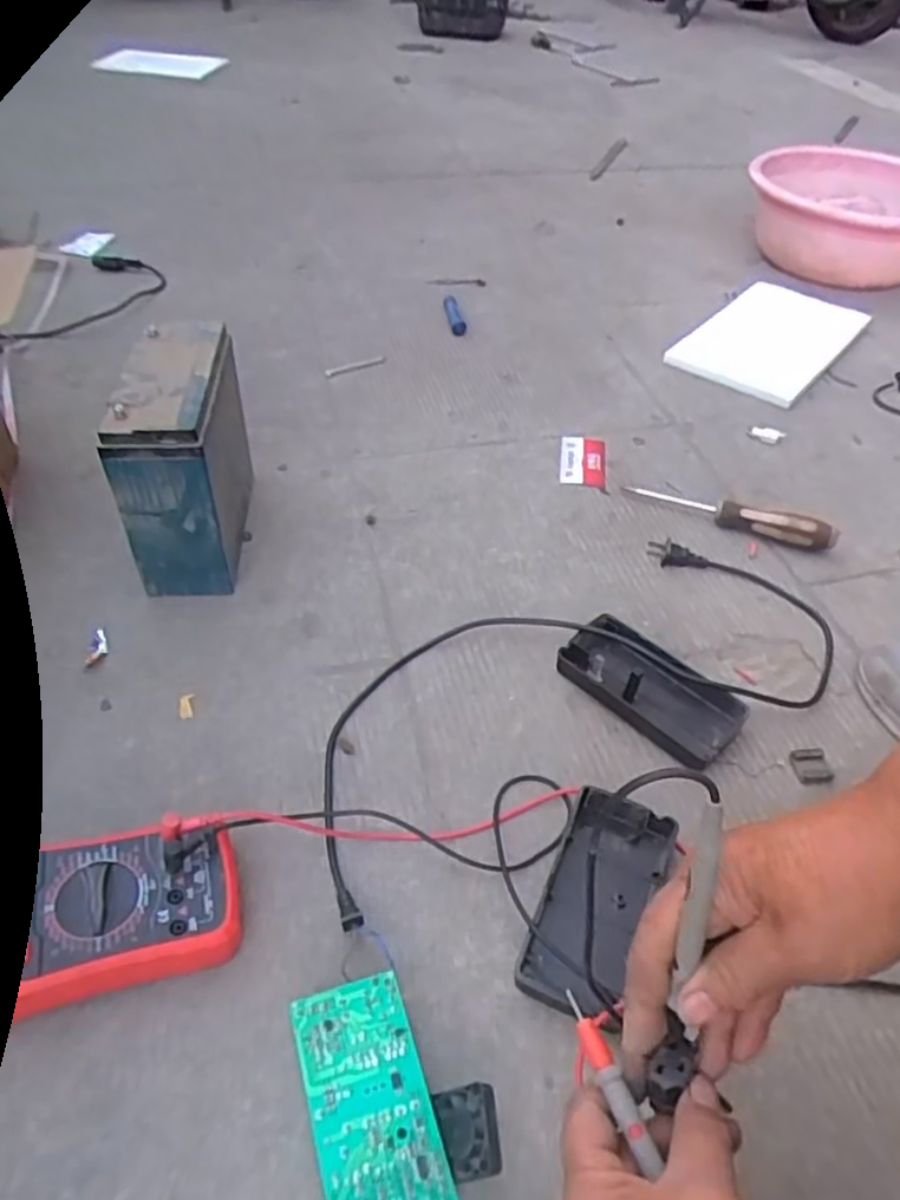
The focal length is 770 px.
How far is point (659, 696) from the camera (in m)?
0.614
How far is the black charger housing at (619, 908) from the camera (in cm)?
50.2
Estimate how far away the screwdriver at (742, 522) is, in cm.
79.1
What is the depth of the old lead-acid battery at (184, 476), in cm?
68.6
